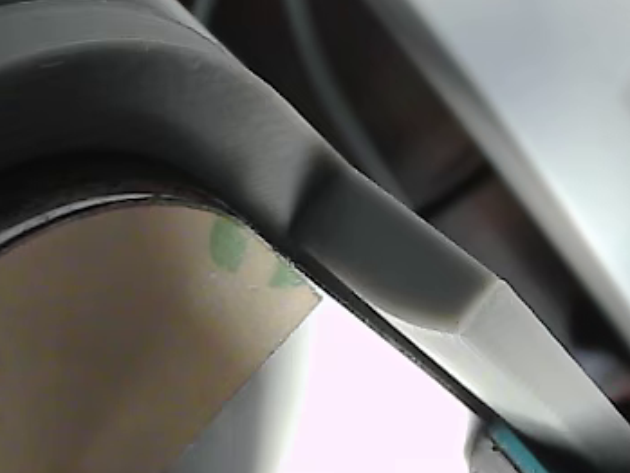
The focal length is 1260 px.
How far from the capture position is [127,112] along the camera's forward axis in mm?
100

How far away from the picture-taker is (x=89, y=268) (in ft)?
0.32

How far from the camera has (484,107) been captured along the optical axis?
0.29 m

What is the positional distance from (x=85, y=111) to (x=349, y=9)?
0.15 m

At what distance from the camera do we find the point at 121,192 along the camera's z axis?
9.7cm

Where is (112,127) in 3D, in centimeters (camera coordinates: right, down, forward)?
(-1.6, -0.9, 10.0)

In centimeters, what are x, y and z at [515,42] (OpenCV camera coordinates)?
(4.5, -4.5, 27.9)

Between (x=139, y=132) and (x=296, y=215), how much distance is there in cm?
2.1

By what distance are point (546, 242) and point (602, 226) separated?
24 mm

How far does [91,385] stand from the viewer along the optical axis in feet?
0.34

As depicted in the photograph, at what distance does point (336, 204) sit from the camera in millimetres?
117

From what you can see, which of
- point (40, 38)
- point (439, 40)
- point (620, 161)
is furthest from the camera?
point (620, 161)

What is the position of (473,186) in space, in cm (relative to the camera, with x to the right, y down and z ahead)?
(3.8, -1.2, 29.9)

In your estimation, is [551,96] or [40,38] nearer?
[40,38]

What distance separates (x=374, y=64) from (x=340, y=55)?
0.01m

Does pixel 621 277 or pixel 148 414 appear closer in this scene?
pixel 148 414

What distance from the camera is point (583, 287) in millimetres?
358

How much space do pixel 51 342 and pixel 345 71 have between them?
6.37 inches

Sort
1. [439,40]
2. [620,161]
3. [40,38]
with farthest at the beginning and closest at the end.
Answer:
1. [620,161]
2. [439,40]
3. [40,38]

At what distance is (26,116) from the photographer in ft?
0.31

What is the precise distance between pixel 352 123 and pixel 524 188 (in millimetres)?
69

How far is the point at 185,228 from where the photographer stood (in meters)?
0.10

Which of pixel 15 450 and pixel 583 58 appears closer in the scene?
pixel 15 450
